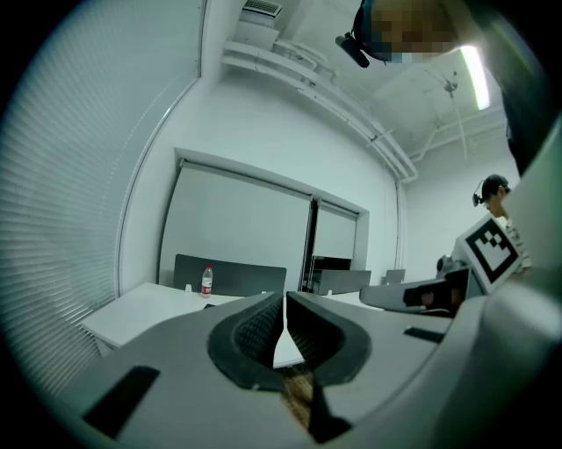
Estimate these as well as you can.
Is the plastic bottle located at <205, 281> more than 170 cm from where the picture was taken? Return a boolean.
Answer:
false
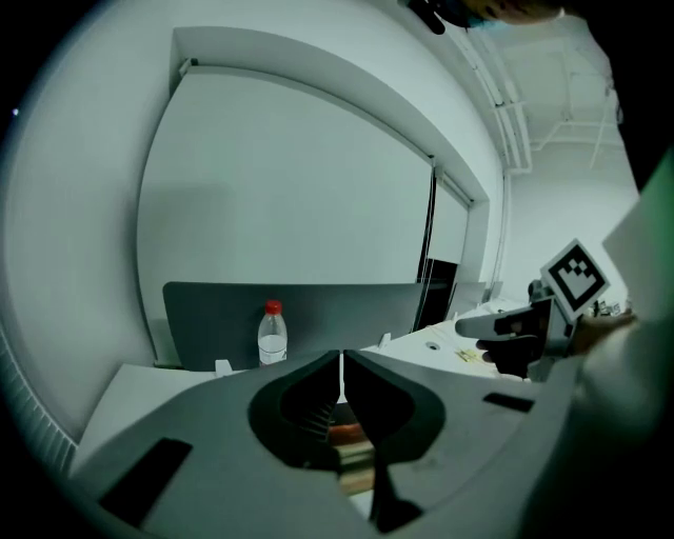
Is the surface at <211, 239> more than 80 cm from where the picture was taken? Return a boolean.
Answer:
false
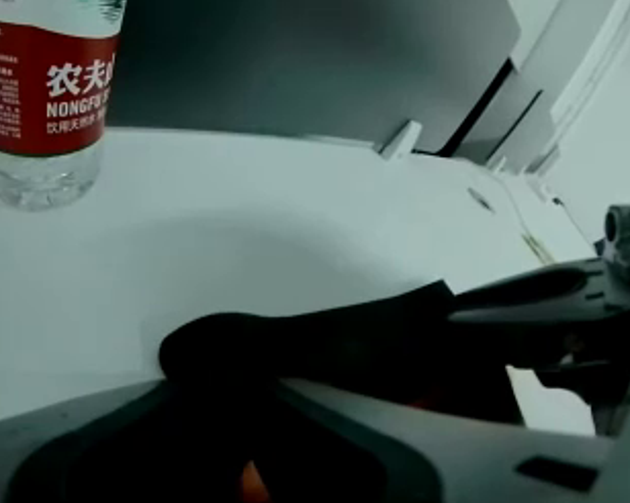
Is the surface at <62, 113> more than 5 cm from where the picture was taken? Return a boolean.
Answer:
true
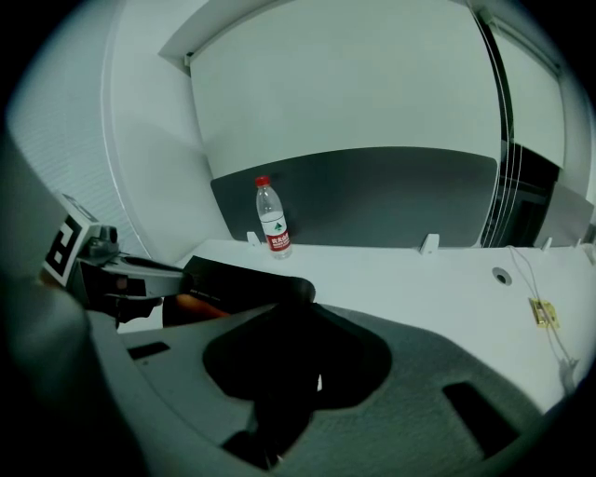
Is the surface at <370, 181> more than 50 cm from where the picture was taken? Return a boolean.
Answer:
false
